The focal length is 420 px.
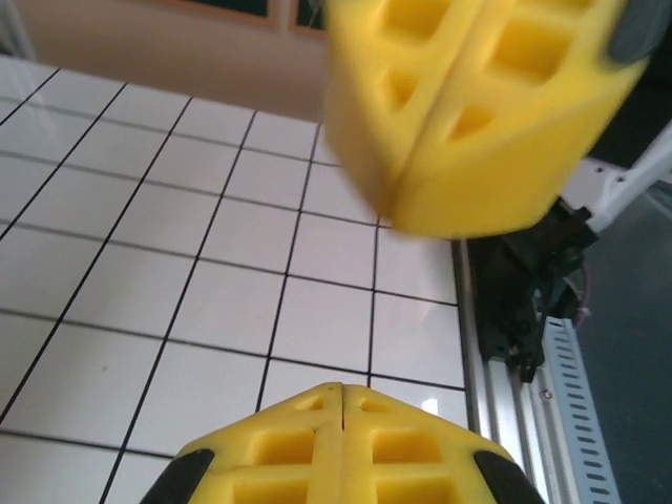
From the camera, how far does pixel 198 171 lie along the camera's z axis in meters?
0.542

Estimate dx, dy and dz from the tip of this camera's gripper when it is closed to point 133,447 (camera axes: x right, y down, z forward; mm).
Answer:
(-165, 124, 242)

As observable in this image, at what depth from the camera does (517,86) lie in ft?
0.197

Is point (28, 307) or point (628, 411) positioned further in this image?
point (628, 411)

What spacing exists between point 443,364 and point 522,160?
39.8 centimetres

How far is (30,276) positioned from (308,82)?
473mm

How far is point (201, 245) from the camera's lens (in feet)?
1.543

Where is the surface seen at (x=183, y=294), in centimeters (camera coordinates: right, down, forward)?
(-15.6, 4.2, 42.8)

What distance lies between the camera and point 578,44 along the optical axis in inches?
2.40

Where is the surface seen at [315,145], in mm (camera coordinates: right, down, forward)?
(-27, -161, 615)

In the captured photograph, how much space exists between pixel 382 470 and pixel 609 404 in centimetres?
48.6

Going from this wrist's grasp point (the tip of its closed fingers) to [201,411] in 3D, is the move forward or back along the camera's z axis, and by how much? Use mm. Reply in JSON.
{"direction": "forward", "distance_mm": 268}

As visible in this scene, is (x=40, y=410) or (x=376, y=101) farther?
(x=40, y=410)

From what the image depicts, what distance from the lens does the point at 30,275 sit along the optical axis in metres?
0.412

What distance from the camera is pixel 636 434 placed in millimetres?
418

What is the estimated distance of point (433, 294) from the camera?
0.484 m

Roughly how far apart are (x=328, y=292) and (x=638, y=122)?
369mm

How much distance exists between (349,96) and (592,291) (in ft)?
1.871

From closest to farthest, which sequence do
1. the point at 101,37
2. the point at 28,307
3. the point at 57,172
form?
the point at 28,307 → the point at 57,172 → the point at 101,37

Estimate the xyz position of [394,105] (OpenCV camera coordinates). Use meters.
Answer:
(0.009, -0.023, 0.063)

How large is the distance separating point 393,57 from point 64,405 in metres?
0.400

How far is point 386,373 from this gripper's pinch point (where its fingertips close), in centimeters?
33.4

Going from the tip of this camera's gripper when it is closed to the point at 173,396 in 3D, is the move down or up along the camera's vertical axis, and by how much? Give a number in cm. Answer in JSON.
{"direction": "down", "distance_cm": 9.2}

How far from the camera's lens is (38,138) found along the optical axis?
529 mm

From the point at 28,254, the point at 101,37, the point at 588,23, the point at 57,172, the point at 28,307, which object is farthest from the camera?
the point at 101,37

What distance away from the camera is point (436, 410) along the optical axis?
1.306 feet

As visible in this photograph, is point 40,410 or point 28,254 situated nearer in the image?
point 40,410
